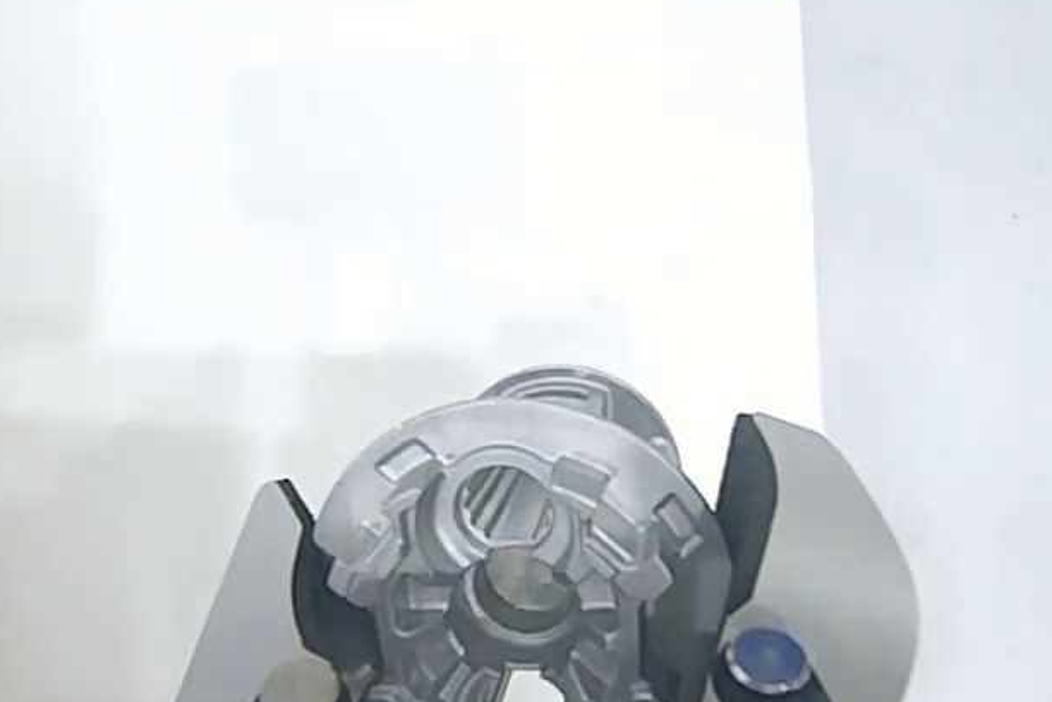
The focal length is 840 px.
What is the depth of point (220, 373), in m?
0.211
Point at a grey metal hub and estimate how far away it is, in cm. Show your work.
Pixel: (531, 524)
Opposite edges: (381, 655), (711, 513)
Apparent span = √((711 - 381)² + (655 - 513)²) = 359 px
Real span ≈ 4.6 cm
Depth = focal length · real span / apparent span = 840 · 4.6 / 359 = 10.8 cm
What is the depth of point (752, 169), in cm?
19.9
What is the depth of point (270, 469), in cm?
21.7
